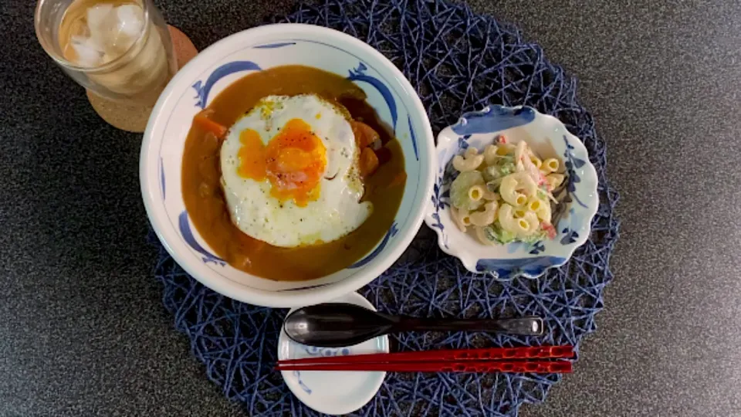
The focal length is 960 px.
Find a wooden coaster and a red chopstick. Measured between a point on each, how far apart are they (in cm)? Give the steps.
Wooden coaster: at (140, 112), depth ≈ 75.7 cm
Red chopstick: at (444, 361), depth ≈ 73.0 cm
Difference across the image ≈ 30.7 cm
Depth difference = 75.7 - 73.0 = 2.7 cm
Total distance = √(difference across the image² + depth difference²) = √(30.7² + 2.7²) = 30.8 cm
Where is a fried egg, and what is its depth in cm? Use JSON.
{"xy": [293, 172], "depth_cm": 69.5}
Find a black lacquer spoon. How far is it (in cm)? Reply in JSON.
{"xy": [380, 323], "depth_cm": 74.5}
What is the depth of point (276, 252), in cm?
70.7
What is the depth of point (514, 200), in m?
0.74
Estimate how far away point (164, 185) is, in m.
0.67
